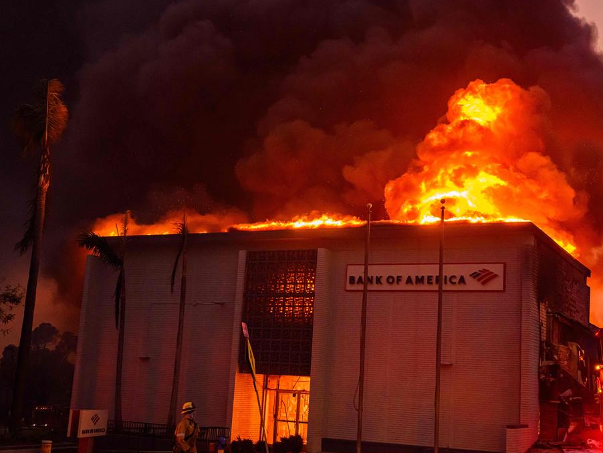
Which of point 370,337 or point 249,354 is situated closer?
point 249,354

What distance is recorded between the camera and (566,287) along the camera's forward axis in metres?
31.0

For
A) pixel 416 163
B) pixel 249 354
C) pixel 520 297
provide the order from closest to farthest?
pixel 249 354 → pixel 520 297 → pixel 416 163

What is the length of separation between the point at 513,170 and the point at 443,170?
346cm

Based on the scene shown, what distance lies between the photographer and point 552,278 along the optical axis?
29441mm

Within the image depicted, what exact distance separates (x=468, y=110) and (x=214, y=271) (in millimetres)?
14836

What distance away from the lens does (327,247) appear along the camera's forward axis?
30.7 meters

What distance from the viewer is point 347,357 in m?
29.2

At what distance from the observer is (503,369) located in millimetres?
26916

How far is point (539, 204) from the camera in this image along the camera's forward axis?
33857mm

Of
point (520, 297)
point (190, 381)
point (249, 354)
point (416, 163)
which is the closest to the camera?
point (249, 354)

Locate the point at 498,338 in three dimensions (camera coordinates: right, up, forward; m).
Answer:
(6.93, -3.93, 27.20)

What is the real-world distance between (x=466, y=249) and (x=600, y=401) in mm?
9077

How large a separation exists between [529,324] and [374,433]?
681 centimetres

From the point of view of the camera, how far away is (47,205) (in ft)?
113

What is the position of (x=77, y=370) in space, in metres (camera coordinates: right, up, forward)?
(-10.04, -6.44, 34.40)

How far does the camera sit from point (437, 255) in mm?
28732

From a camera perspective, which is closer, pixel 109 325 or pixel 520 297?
pixel 520 297

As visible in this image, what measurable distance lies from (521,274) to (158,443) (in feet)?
49.4

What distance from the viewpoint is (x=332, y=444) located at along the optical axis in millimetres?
28576

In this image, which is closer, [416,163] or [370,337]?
[370,337]

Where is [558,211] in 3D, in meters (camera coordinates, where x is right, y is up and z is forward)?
(11.52, 0.69, 34.68)

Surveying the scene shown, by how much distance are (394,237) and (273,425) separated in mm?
9231
